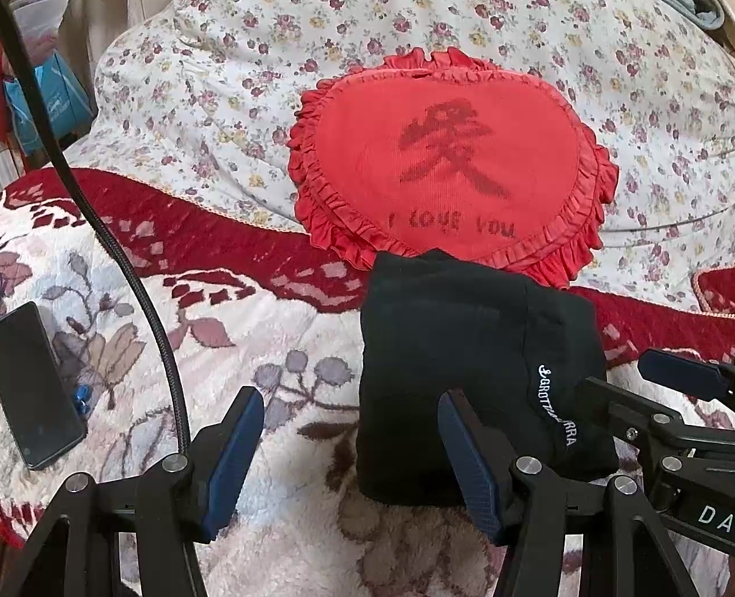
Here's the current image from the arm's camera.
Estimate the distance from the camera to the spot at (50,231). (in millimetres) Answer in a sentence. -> The camera sees the spot at (50,231) at a depth of 299mm.
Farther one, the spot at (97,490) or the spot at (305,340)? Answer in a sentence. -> Of the spot at (97,490) and the spot at (305,340), the one sitting further away is the spot at (305,340).
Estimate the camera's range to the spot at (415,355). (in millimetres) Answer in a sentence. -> The spot at (415,355) is at a depth of 219mm.
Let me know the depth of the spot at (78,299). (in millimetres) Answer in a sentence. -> From the look of it, the spot at (78,299) is 293mm from the camera.
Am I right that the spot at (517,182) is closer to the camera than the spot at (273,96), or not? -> yep
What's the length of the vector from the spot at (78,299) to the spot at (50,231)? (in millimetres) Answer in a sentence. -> The straight-line distance between the spot at (78,299) and the spot at (50,231) is 111mm.
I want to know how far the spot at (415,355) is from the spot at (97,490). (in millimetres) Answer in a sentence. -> Between the spot at (415,355) and the spot at (97,490), the distance is 188mm.
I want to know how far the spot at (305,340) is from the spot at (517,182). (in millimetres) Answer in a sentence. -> A straight line from the spot at (305,340) to the spot at (517,182) would be 276mm long.
